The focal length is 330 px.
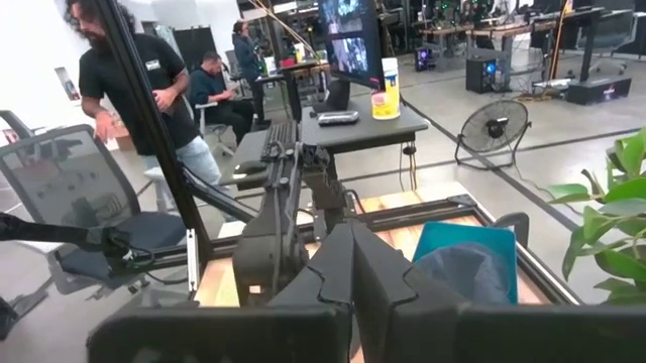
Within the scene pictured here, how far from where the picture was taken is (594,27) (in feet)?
13.064

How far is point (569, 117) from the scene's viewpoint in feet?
11.733

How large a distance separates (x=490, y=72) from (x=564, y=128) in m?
1.897

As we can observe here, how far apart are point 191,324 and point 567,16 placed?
542.5 centimetres

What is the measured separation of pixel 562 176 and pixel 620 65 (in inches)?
135.09

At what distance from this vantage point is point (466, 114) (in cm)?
426.5

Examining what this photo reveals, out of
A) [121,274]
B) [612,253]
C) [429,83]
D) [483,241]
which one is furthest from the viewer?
[429,83]

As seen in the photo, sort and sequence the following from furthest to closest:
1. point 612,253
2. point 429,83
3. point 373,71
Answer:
point 429,83 > point 373,71 > point 612,253

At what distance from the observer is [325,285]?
6.5 cm

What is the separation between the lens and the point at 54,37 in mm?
4424

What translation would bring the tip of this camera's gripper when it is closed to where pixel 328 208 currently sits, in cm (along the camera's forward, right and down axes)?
(72.8, 1.0, 4.6)

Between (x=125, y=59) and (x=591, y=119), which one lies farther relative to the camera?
(x=591, y=119)

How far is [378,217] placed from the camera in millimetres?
911

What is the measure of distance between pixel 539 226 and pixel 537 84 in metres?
3.108

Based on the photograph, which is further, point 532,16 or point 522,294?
point 532,16

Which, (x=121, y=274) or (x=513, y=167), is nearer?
(x=121, y=274)

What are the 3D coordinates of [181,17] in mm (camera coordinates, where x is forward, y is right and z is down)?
(4959, -2133, -2535)

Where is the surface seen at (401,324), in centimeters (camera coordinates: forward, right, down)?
(6.0, 1.5, 2.6)

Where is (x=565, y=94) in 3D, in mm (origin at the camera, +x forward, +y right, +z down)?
(4083, 3104, -1123)

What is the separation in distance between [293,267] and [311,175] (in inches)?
11.04

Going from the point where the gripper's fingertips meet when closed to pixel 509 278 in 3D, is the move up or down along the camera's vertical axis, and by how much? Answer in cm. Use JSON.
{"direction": "down", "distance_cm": 16.3}

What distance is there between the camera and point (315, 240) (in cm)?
87.0

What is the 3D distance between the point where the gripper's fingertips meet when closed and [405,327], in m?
0.052

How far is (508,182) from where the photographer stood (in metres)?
2.622

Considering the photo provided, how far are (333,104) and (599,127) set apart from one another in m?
3.218

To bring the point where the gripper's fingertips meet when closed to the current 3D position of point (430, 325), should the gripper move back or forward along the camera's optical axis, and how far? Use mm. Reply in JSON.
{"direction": "back", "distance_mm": 61}

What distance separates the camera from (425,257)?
648mm
